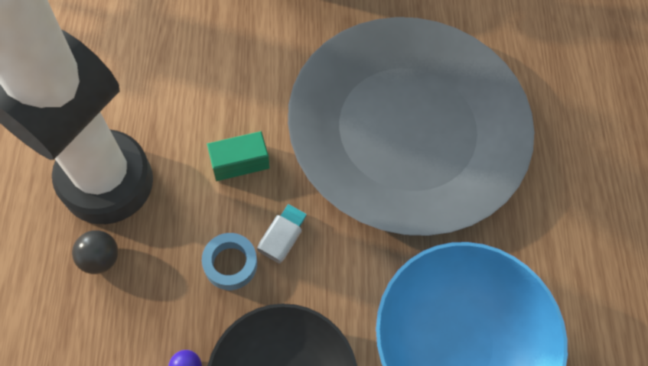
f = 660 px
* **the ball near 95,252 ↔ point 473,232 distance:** 35.3 centimetres.
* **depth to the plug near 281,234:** 61.7 centimetres.
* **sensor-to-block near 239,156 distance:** 62.7 centimetres.
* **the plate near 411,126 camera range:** 68.2 centimetres.
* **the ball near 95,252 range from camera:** 57.7 centimetres.
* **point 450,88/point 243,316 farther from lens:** Point 450,88.
